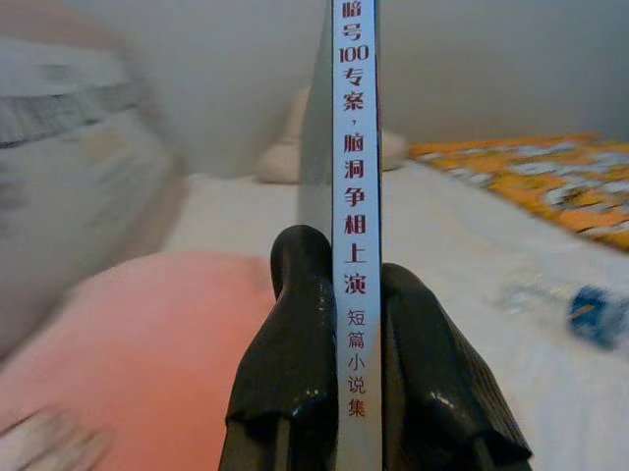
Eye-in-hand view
closer to camera: the surface at (132, 418) or the surface at (215, 312)? The surface at (132, 418)
Distance of the surface at (111, 179) from the lens, in cm? 76.8 cm
Let me check the distance from the surface at (497, 238) to the surface at (102, 190). Give it in cm. 73.4 cm
Distance of the surface at (132, 418) relative to the surface at (111, 179), in cm? 65.6 cm
